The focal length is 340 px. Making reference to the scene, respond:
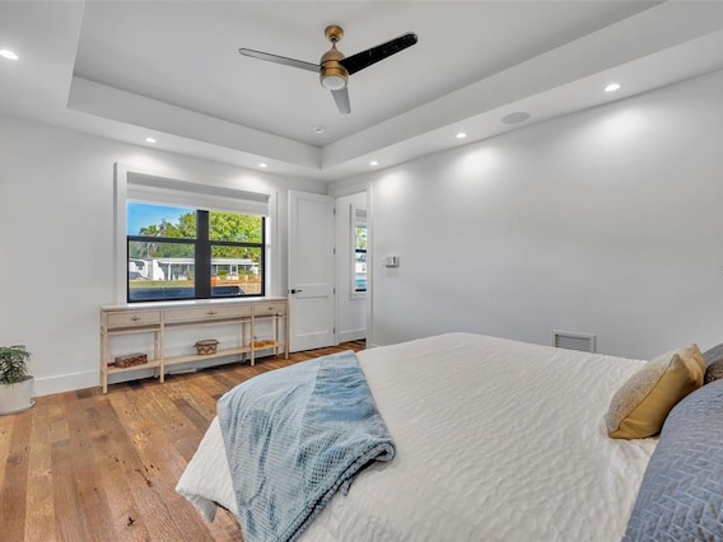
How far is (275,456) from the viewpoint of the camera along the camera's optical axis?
1.09 meters

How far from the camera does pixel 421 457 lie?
0.93m

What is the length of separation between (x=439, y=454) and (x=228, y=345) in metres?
3.79

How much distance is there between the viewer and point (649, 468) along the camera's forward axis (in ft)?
2.28

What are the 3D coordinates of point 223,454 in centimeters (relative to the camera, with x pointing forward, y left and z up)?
(136, 55, -73)

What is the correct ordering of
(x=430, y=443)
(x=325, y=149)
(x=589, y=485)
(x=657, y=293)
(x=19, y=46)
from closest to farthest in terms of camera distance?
(x=589, y=485), (x=430, y=443), (x=19, y=46), (x=657, y=293), (x=325, y=149)

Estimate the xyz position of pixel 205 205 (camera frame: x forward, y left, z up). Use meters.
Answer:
(4.08, 1.87, 0.78)

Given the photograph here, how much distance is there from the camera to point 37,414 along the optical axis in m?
2.71

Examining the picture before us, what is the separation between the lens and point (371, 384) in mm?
1503

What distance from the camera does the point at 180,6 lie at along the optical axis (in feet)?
6.81

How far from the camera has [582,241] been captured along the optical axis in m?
2.92

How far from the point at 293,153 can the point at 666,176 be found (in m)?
3.63

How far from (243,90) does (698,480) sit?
3.58m

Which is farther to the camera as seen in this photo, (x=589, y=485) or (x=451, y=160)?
(x=451, y=160)

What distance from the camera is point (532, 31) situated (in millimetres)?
2387

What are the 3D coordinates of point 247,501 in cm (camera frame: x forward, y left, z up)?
(110, 37, -74)

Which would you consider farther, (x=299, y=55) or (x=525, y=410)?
(x=299, y=55)

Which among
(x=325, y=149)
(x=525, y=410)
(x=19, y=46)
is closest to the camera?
(x=525, y=410)

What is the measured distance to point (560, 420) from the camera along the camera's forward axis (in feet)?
3.91

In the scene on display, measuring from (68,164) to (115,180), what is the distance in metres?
0.38

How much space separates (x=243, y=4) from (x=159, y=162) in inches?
91.3

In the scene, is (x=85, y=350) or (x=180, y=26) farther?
(x=85, y=350)

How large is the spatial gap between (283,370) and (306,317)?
3.27 meters
